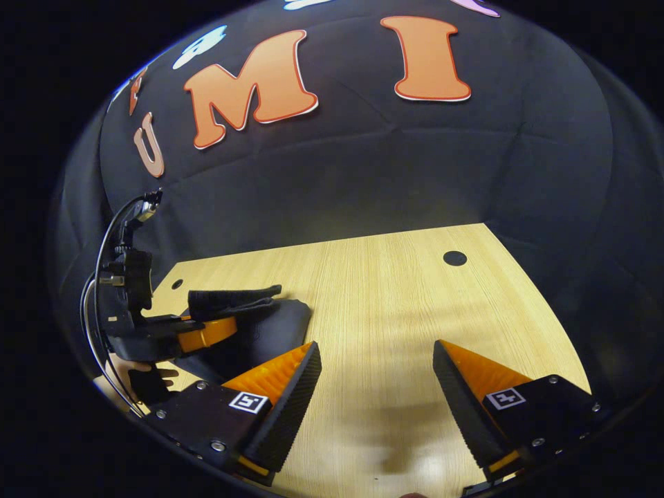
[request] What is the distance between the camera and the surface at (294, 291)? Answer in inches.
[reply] approx. 18.6 inches
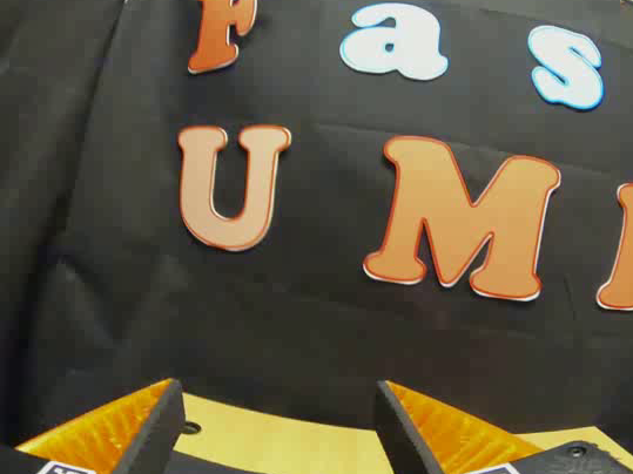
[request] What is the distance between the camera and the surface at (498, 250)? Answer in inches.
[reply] approx. 25.3 inches
